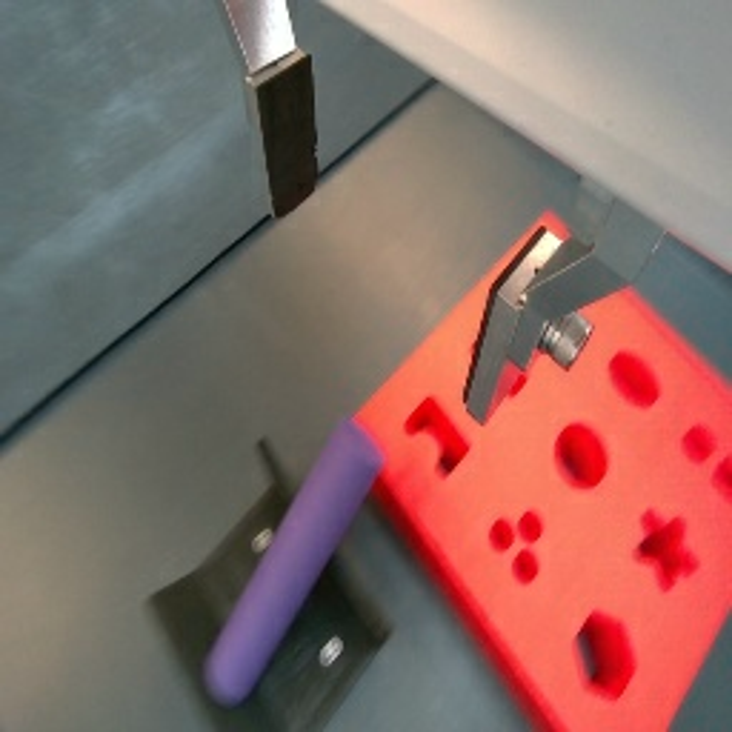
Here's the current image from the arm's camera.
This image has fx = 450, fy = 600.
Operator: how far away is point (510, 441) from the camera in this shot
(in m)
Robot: 0.316
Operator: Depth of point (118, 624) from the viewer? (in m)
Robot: 0.314
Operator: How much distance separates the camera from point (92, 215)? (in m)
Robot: 0.370
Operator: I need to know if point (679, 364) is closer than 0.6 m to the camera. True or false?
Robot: true
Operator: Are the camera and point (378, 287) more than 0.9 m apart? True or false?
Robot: false
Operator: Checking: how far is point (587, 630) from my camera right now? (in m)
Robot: 0.303
